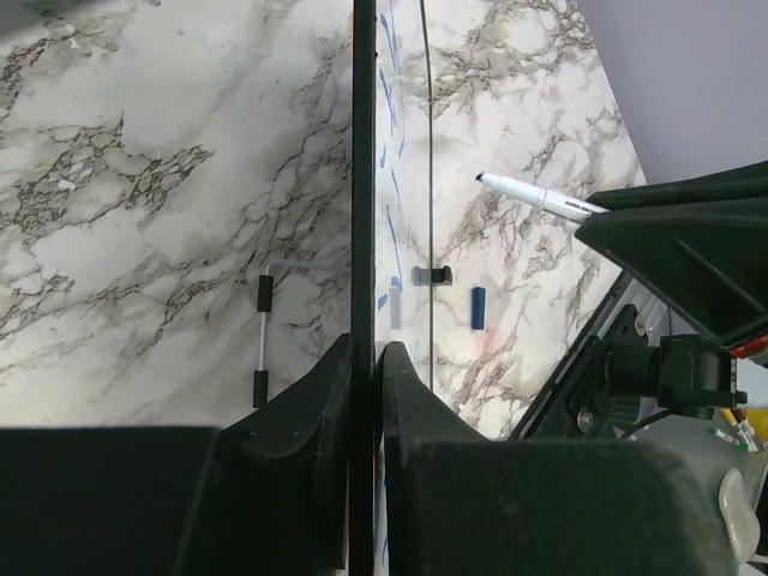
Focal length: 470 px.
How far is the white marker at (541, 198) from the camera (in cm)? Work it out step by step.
Actual size ~ 5.3 cm
Endpoints: (477, 176), (590, 215)
Size in the image = sqrt((590 - 477)**2 + (215 - 176)**2) = 120 px
Distance = focal length * actual size / size in the image = 470 * 5.3 / 120 = 20.8 cm
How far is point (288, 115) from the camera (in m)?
0.364
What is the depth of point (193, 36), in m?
0.324
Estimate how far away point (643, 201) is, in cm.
20.3
